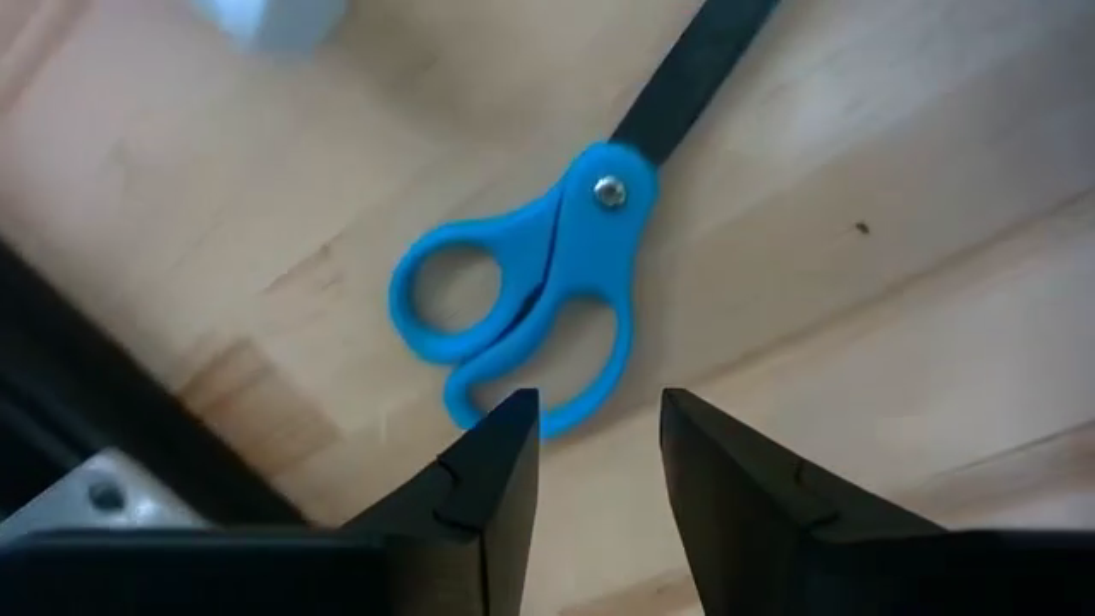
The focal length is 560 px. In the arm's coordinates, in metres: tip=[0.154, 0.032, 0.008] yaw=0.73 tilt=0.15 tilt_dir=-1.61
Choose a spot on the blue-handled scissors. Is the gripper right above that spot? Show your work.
Blue-handled scissors: pixel (520, 317)
Spot straight below the gripper: (605, 359)
Error right in the picture ≈ -0.020 m
Error up in the picture ≈ 0.010 m
Picture right, in the arm's axes = (cos(yaw), sin(yaw)) = (cos(0.73), sin(0.73)) = (0.745, 0.667)
Picture up, in the arm's axes = (-sin(yaw), cos(yaw)) = (-0.667, 0.745)
Move = error right * picture right + error up * picture up = -0.020 * (0.745, 0.667) + 0.010 * (-0.667, 0.745) = (-0.022, -0.006) m
Target = tip + move = (0.154, 0.032) + (-0.022, -0.006) = (0.132, 0.026) m
Distance to move = sqrt((-0.022)^2 + (-0.006)^2) = 0.023 m
Lined up (within 0.02 m)? 0.023 >= 0.02, so no
